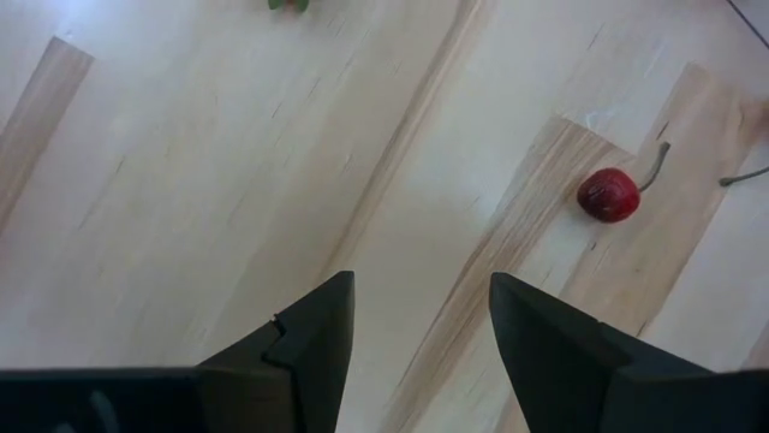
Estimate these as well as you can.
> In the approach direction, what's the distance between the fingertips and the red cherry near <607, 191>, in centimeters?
About 5.7 cm
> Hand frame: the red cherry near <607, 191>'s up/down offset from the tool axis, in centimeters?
Up by 1.2 cm
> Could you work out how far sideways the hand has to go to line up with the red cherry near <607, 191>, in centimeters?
Right by 8.0 cm
